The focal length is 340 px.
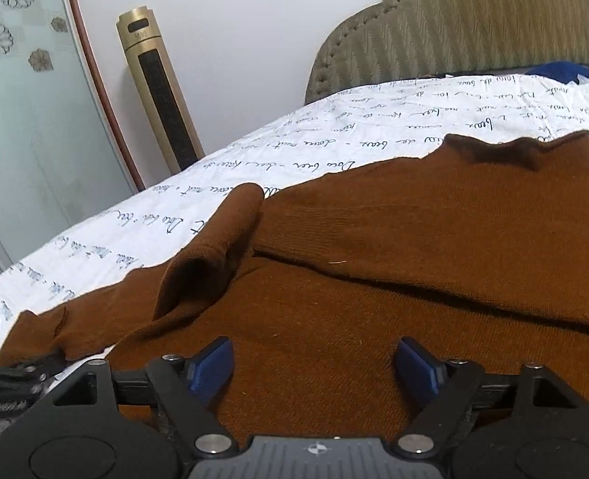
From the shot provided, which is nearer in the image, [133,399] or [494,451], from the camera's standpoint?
[494,451]

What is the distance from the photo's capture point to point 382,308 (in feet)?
0.552

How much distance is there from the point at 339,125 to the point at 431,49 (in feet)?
3.026

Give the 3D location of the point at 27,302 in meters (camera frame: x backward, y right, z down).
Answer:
(-0.306, -0.312, 0.066)

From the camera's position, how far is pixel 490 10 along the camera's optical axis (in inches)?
39.28

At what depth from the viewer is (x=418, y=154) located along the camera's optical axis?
1.121 feet

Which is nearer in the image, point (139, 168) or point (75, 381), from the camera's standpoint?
point (75, 381)

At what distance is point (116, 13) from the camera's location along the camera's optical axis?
997 mm

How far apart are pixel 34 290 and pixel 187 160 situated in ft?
2.651

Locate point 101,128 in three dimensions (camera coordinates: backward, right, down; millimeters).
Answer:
(-1142, -753, -441)

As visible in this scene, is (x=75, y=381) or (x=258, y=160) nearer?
(x=75, y=381)

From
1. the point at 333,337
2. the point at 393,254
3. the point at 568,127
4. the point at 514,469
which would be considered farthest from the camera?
the point at 568,127

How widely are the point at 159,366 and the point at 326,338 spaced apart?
9.3 centimetres

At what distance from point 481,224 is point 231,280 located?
0.557 ft

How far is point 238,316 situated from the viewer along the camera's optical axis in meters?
0.196

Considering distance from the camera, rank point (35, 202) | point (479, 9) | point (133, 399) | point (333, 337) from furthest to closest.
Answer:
1. point (479, 9)
2. point (35, 202)
3. point (333, 337)
4. point (133, 399)

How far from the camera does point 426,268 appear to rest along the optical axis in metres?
0.181

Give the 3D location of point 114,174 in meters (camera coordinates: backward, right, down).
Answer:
(-1.184, -0.692, -0.256)

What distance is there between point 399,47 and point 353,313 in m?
1.240

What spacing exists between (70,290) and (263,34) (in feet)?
3.718

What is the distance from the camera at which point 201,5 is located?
40.59 inches

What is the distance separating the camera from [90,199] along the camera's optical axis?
3.292 feet

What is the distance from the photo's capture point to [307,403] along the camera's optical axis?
134 mm
